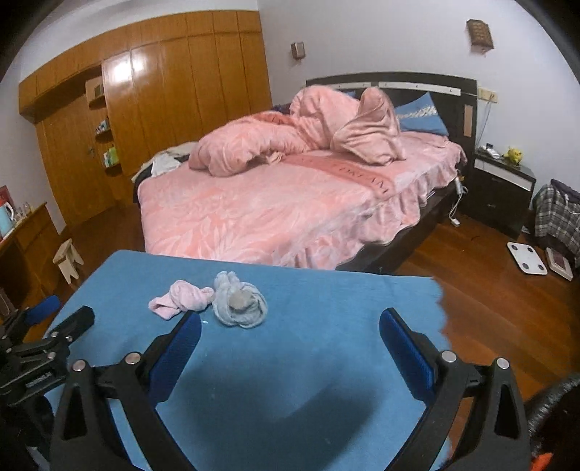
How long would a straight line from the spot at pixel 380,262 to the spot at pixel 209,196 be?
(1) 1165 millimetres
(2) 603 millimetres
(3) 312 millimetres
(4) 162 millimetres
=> 2
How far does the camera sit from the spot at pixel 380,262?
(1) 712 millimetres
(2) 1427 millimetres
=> 1
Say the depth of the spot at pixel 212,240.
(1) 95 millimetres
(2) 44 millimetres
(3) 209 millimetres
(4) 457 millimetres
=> 4
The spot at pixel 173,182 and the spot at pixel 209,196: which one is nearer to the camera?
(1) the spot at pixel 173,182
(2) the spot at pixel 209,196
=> 2
